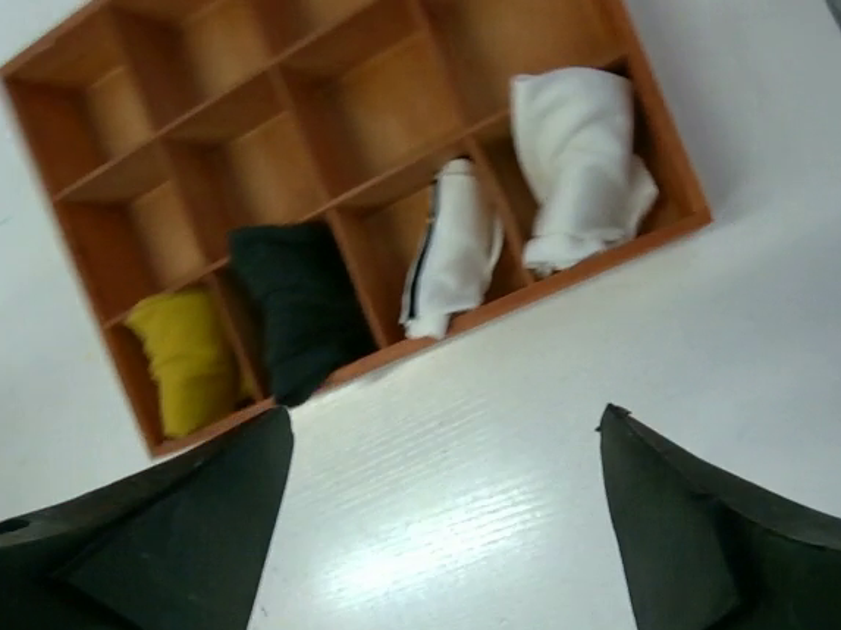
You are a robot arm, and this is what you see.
Which side should I shove the plain sock @ (x=577, y=169) from, left or right, so it slides out of the frame across the closer side edge?
left
To tow the plain sock @ (x=577, y=169) further from the centre of the photo, which side of it should the rope be tied to, left or right?
right
Which side should I shove the orange tray @ (x=276, y=52) from, left or right, so it slides out of the frame across the more distant side edge?
left
